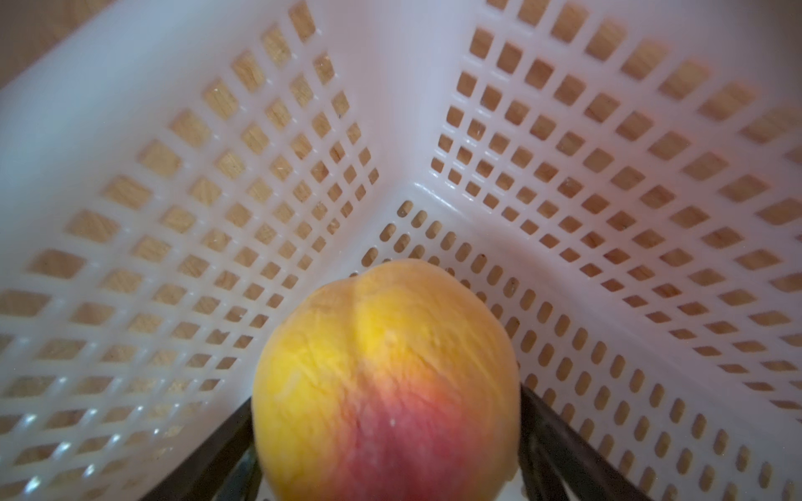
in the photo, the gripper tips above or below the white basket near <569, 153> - below
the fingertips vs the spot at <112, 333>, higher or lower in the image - lower
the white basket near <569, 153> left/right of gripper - right
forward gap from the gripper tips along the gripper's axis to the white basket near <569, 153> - 0.039 m
